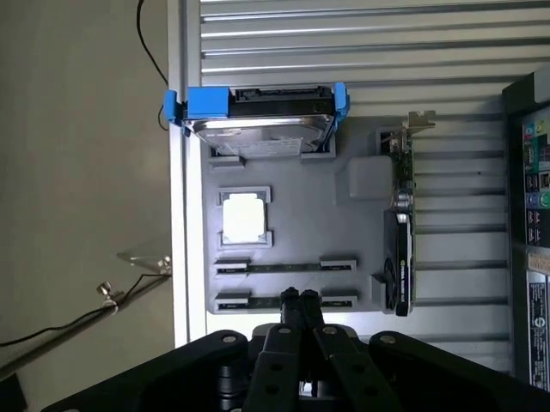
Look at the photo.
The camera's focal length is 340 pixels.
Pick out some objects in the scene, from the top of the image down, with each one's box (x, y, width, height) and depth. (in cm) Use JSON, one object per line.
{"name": "hard drive", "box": [180, 83, 169, 76], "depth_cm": 21.4}
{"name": "gray plastic tray", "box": [203, 118, 197, 195], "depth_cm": 35.2}

